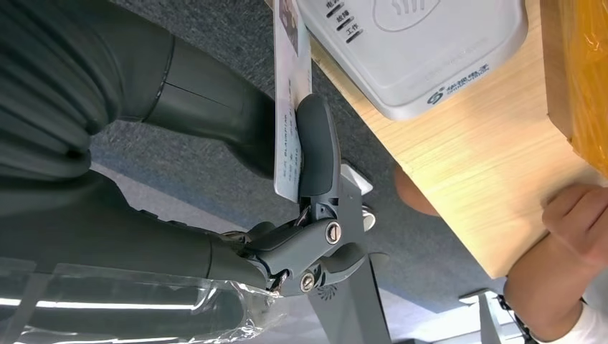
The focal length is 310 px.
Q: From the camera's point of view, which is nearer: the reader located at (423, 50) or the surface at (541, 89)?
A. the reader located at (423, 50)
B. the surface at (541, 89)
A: A
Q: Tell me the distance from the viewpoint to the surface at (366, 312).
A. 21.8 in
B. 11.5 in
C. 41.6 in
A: C
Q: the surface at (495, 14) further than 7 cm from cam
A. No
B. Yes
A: B
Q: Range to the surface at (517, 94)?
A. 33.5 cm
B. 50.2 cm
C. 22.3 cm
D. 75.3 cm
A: C
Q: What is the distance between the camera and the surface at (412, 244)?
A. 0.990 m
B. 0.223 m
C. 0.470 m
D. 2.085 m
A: D
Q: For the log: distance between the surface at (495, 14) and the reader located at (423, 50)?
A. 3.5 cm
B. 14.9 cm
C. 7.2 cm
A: A
